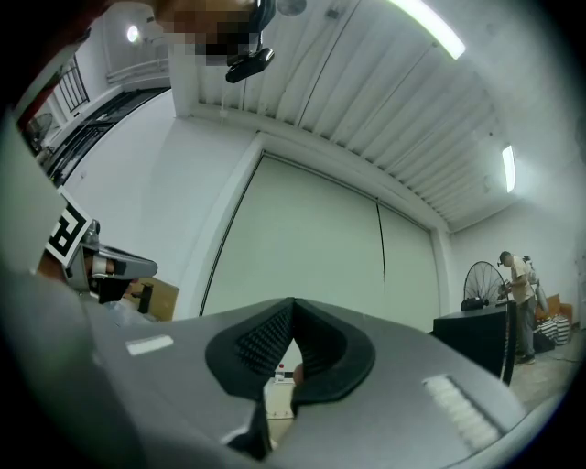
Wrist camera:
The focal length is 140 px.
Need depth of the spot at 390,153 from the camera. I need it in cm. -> 146.6
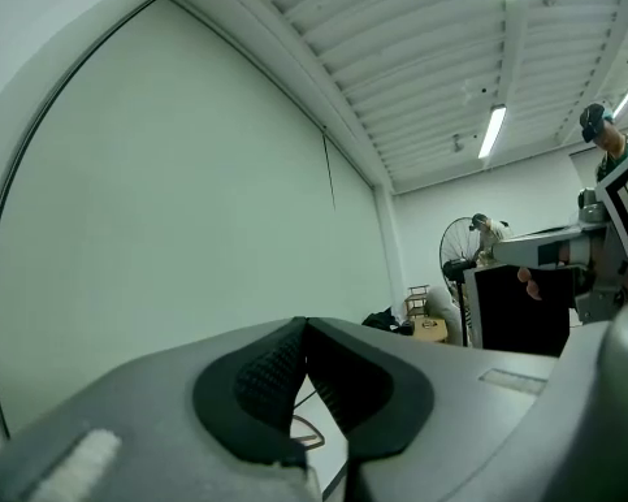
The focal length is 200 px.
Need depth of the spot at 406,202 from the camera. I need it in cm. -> 377.5
